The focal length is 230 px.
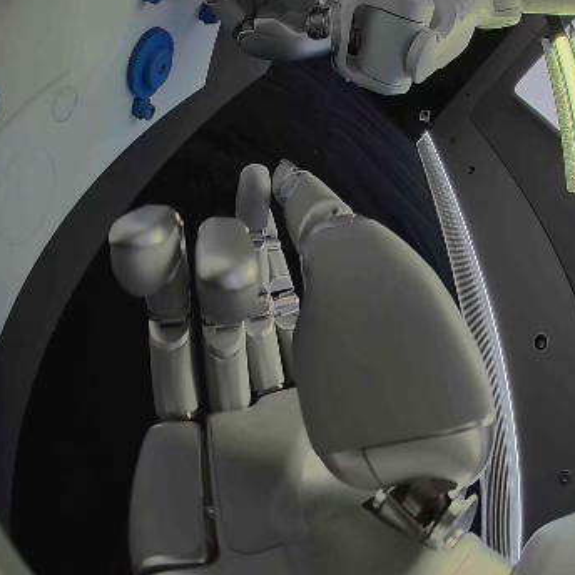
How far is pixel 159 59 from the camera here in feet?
0.513

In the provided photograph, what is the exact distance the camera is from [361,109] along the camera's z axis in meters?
1.875

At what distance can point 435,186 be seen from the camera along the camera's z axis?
1911 millimetres

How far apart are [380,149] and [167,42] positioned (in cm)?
185.8

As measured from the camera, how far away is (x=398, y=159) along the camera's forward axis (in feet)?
5.820

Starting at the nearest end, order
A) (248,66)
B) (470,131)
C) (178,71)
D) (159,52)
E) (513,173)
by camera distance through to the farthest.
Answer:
(159,52) → (178,71) → (248,66) → (513,173) → (470,131)

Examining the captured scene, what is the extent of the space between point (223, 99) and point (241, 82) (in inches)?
3.58

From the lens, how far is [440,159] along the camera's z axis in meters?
1.949

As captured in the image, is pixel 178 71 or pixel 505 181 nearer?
pixel 178 71

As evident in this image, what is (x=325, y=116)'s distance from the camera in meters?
1.336

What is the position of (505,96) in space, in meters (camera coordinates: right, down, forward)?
(2.169, -1.514, 1.205)

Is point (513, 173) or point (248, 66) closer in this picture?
point (248, 66)

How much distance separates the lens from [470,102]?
5.489 ft

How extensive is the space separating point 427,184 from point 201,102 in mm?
2389

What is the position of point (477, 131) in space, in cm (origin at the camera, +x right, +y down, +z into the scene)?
(191.7, -125.3, 152.0)

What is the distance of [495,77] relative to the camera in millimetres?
1344

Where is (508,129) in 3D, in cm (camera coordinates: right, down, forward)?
(195.5, -109.3, 114.9)

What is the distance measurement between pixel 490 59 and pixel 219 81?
136.17 inches

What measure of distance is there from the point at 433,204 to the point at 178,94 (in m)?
2.233

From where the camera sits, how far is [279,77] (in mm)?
1229

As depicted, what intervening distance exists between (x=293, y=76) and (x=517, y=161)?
1890 mm

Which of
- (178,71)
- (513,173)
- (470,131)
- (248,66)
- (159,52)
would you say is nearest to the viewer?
(159,52)

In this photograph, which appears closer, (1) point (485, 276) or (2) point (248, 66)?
(2) point (248, 66)
